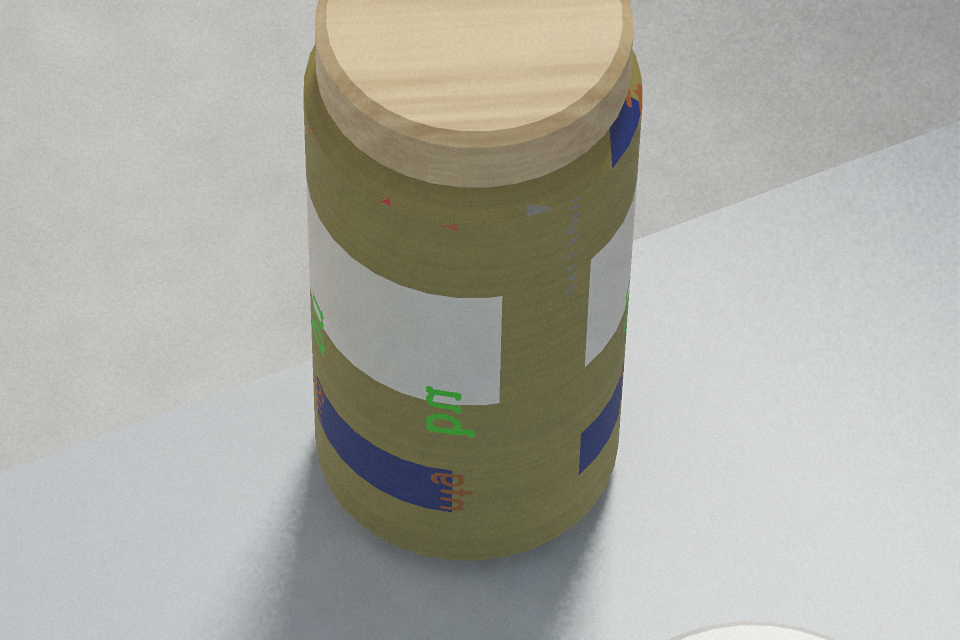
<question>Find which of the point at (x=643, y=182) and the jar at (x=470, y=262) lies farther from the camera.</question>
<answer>the point at (x=643, y=182)</answer>
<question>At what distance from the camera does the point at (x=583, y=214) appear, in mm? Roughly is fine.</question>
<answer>roughly 721 millimetres</answer>
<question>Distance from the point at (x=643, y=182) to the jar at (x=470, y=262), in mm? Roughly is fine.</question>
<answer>roughly 148 millimetres</answer>
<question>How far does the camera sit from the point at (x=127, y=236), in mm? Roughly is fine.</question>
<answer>roughly 852 millimetres</answer>
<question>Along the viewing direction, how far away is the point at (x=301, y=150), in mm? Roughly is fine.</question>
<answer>roughly 866 millimetres</answer>
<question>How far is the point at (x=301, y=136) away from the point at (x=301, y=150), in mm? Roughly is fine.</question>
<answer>roughly 4 millimetres</answer>
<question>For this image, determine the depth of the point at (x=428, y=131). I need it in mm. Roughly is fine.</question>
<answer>roughly 698 millimetres</answer>
